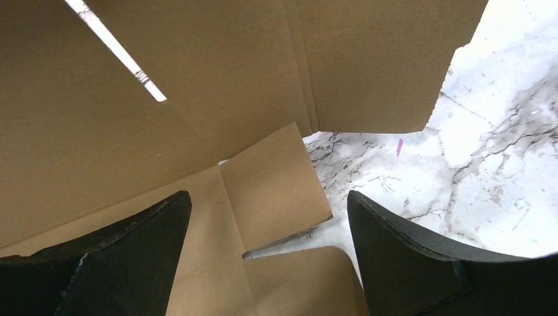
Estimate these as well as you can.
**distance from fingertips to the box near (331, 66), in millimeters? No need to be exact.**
about 72 millimeters

